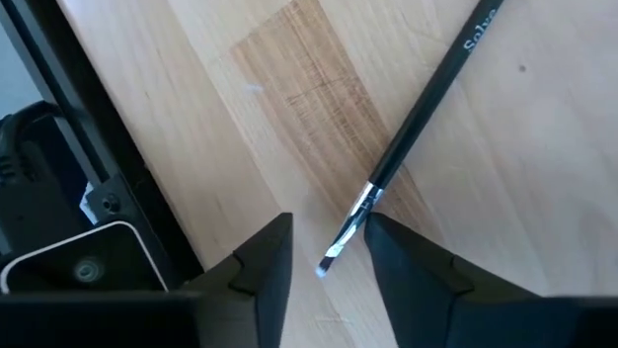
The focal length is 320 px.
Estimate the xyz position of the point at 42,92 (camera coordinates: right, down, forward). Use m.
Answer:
(-0.091, -0.028, 0.107)

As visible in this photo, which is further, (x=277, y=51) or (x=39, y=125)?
(x=39, y=125)

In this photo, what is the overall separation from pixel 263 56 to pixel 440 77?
0.04 meters

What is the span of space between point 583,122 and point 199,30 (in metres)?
0.10

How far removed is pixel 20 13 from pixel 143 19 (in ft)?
0.16

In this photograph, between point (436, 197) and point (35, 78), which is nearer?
point (436, 197)

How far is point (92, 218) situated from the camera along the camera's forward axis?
10.3cm

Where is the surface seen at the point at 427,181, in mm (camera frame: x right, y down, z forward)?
(30, 2, 81)

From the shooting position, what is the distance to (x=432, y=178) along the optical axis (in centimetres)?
8.1

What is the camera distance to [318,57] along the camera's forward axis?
0.267 feet

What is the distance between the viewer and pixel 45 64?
104 mm

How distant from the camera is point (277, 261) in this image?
7.4 cm

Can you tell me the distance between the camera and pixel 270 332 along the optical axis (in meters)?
0.07

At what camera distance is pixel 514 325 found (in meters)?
0.04

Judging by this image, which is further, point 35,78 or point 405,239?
point 35,78

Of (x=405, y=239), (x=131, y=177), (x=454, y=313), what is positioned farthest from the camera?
(x=131, y=177)

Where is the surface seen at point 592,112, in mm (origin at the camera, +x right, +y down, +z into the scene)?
(62, -14, 70)

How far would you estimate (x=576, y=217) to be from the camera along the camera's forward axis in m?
0.07

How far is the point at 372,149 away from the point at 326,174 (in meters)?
0.01

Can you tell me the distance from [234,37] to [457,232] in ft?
0.26

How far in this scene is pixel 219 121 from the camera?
92 mm

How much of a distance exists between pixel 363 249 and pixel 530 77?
58 millimetres

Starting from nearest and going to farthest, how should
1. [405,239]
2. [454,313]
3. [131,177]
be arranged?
[454,313], [405,239], [131,177]
